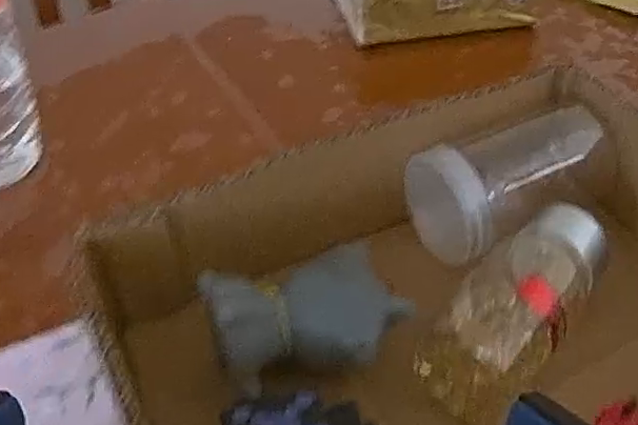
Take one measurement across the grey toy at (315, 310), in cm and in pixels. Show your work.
Real span ≈ 6.6 cm
Opposite edges: (215, 336), (388, 292)
Apparent span = √((388 - 215)² + (336 - 292)²) = 179 px
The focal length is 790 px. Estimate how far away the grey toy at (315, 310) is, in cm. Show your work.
Depth = focal length · real span / apparent span = 790 · 6.6 / 179 = 29.1 cm
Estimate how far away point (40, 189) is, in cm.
43.6
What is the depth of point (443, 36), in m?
0.524
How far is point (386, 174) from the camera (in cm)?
35.2
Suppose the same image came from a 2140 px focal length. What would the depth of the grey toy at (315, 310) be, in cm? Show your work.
Depth = focal length · real span / apparent span = 2140 · 6.6 / 179 = 78.9 cm
